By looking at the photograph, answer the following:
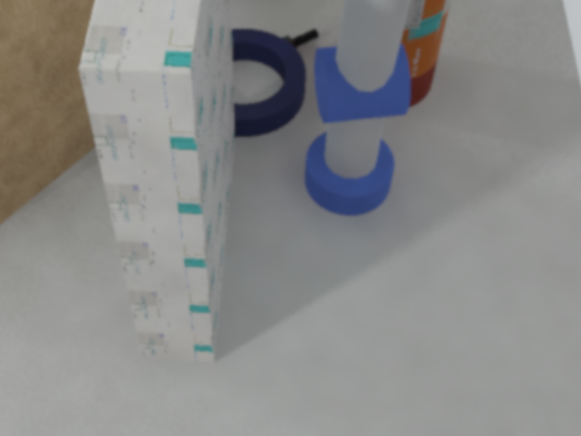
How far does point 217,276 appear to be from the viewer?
2.224 feet

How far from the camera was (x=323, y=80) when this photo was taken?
2.194ft

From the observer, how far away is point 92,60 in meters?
0.437

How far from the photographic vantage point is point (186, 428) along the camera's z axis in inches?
25.86

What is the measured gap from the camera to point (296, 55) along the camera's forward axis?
84.0 cm
